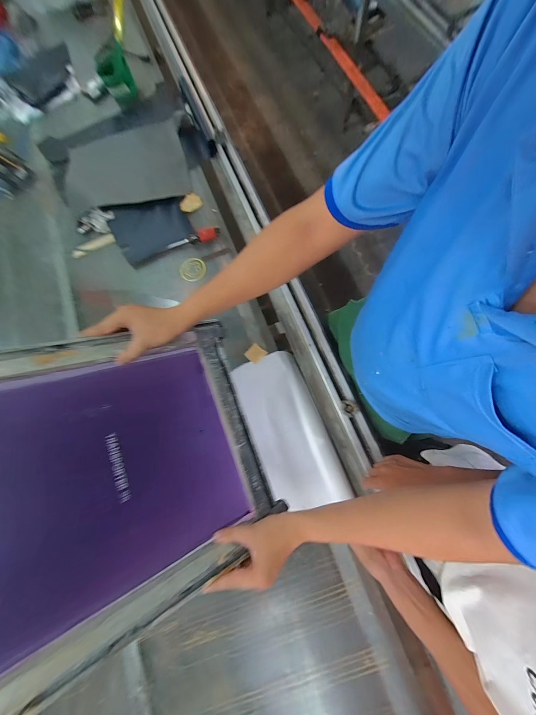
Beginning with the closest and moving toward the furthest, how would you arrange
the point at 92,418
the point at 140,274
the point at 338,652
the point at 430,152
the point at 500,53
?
the point at 500,53 < the point at 430,152 < the point at 92,418 < the point at 338,652 < the point at 140,274

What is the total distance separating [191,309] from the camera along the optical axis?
0.368 metres

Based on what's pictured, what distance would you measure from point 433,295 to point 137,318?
390 millimetres

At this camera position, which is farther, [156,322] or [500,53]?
[156,322]

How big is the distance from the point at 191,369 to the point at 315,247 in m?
0.296

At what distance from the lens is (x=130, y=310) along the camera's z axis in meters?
0.359

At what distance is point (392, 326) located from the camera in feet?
1.065

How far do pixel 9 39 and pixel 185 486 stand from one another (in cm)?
184.2

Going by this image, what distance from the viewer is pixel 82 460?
0.330 m

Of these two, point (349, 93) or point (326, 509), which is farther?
point (349, 93)

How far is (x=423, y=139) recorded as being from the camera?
0.665 ft

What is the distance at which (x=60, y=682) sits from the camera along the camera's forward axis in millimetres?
249

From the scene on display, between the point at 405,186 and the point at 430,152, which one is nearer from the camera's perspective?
the point at 430,152

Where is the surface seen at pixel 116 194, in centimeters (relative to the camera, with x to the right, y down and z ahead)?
(-67.4, -72.6, 105.2)

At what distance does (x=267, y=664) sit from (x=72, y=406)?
0.671 meters

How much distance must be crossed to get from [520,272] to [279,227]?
0.261 meters

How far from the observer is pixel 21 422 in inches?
12.25

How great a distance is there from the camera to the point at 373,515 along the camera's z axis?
1.120 feet

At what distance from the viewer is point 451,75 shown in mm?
179

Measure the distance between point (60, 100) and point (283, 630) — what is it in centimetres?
187.7

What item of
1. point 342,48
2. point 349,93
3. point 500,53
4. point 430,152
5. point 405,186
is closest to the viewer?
point 500,53

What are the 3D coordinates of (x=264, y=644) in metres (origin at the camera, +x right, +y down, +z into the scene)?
(-0.008, 0.628, 0.518)

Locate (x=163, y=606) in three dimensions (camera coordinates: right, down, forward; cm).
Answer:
(-13.5, 32.1, 30.5)
